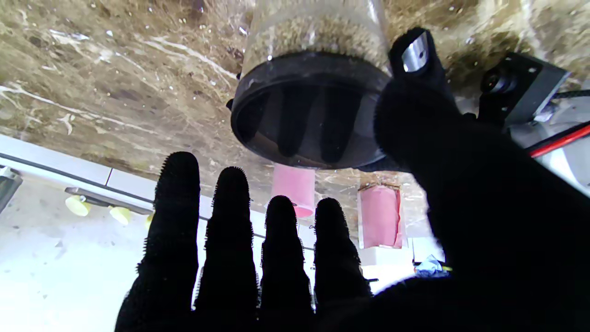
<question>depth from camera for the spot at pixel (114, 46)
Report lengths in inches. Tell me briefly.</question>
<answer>8.2 in, roughly.</answer>
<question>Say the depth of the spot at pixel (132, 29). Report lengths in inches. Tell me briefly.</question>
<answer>About 7.5 in.</answer>
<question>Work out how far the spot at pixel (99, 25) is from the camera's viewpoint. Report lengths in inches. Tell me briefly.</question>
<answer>About 7.5 in.</answer>
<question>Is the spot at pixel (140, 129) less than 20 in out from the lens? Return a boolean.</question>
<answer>true</answer>
